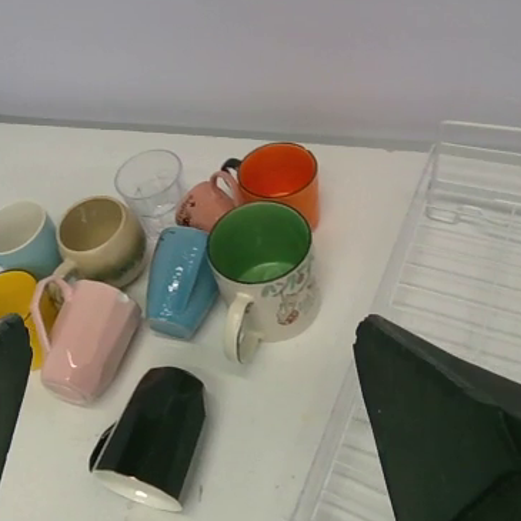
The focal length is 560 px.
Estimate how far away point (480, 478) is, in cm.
8.5
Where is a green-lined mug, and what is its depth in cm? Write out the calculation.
Pixel: (260, 244)
Edge pixels: (253, 202), (276, 340)
Span in pixels = √((276 − 253)² + (340 − 202)²) = 140 px
Physical span ≈ 14.3 cm
Distance from the camera = focal length × physical span ÷ span in pixels = 560 × 14.3 ÷ 140 = 57.2 cm
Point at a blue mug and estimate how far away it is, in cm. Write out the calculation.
Pixel: (181, 280)
Edge pixels: (178, 337), (189, 227)
Span in pixels = √((189 − 178)² + (337 − 227)²) = 111 px
Physical span ≈ 11.6 cm
Distance from the camera = focal length × physical span ÷ span in pixels = 560 × 11.6 ÷ 111 = 58.5 cm
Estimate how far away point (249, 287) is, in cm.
50.4
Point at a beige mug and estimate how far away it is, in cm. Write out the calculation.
Pixel: (92, 227)
Edge pixels: (57, 236), (146, 245)
Span in pixels = √((146 − 57)² + (245 − 236)²) = 89 px
Physical span ≈ 10.3 cm
Distance from the camera = focal length × physical span ÷ span in pixels = 560 × 10.3 ÷ 89 = 64.8 cm
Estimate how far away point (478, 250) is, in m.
0.59
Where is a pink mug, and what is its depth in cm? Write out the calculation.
Pixel: (99, 319)
Edge pixels: (50, 389), (97, 282)
Span in pixels = √((97 − 50)² + (389 − 282)²) = 117 px
Physical span ≈ 11.7 cm
Distance from the camera = focal length × physical span ÷ span in pixels = 560 × 11.7 ÷ 117 = 56.0 cm
